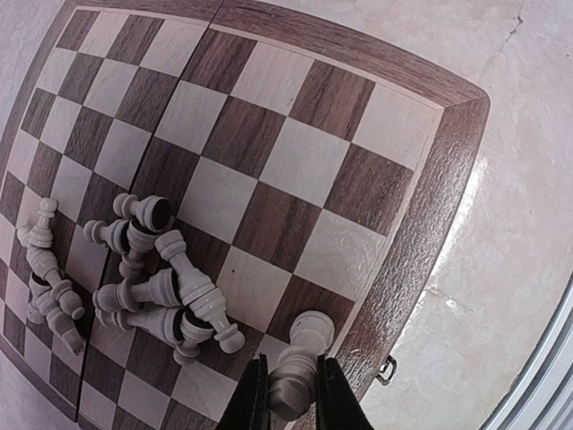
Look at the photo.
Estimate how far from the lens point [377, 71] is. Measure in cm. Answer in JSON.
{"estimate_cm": 12.9}
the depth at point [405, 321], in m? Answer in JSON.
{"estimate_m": 0.128}
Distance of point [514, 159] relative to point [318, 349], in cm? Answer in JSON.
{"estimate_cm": 14.4}
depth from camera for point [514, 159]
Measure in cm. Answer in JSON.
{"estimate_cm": 14.3}
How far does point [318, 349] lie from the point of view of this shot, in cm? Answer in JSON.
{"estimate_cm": 10.3}
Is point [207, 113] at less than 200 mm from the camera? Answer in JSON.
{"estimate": true}
